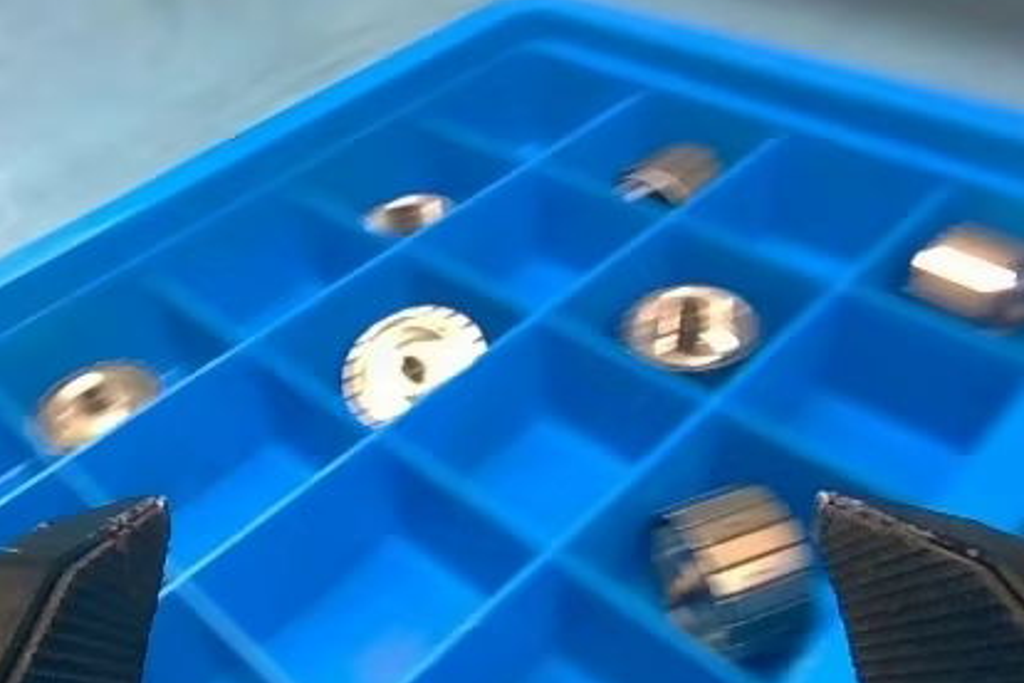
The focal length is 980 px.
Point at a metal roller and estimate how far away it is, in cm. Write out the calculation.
Location: (730, 553)
Opposite edges: (711, 495), (764, 652)
Apparent span = sqrt((764 - 711)**2 + (652 - 495)**2) = 166 px
Actual span ~ 3.4 cm
Depth = focal length * actual span / apparent span = 980 * 3.4 / 166 = 20.1 cm
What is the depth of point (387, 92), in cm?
30.8
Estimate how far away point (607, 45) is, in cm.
31.5
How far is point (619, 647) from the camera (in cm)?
19.2
